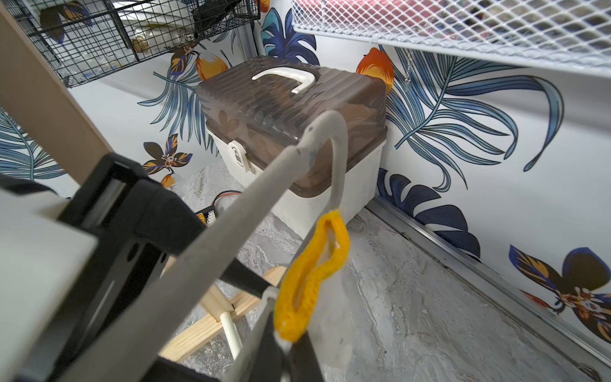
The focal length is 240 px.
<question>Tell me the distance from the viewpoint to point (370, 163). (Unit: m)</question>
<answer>approximately 0.392 m</answer>
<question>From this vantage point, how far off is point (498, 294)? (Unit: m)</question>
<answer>approximately 0.350 m</answer>
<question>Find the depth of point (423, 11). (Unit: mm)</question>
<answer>approximately 159 mm</answer>
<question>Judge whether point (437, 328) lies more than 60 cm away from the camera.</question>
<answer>no</answer>
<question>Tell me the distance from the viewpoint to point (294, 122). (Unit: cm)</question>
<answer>approximately 30.0 cm</answer>
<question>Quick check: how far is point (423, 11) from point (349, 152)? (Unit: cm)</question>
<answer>approximately 19.4 cm</answer>
